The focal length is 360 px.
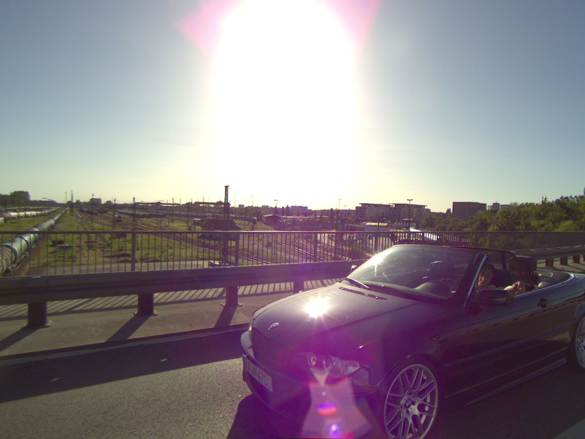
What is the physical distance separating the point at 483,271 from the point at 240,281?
363cm

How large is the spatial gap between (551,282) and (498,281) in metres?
0.77

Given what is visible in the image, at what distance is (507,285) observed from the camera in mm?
3322

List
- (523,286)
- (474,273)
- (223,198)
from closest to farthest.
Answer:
(523,286)
(474,273)
(223,198)

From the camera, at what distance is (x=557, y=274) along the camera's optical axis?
4121 mm

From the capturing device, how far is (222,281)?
5740 mm

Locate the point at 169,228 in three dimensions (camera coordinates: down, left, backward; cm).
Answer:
(19, 281, -833)

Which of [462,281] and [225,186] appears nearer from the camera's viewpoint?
[462,281]

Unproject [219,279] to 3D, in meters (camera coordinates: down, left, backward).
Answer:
(0.92, 1.16, -5.74)

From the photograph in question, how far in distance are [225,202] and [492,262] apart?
209ft

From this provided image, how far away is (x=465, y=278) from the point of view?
492cm

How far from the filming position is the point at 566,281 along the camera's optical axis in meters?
3.44

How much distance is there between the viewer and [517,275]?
3410 mm

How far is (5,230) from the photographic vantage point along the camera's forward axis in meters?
6.82

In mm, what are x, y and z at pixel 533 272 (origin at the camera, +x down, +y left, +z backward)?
(594, -2832, -4136)

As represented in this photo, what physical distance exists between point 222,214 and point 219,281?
6158 centimetres

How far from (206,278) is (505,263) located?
4.29 m

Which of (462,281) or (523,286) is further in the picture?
(462,281)

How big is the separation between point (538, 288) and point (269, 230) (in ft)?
22.6

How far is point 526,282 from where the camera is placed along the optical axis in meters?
3.97

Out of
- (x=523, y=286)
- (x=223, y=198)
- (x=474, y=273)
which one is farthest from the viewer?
(x=223, y=198)

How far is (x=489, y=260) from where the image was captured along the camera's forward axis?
4.81m
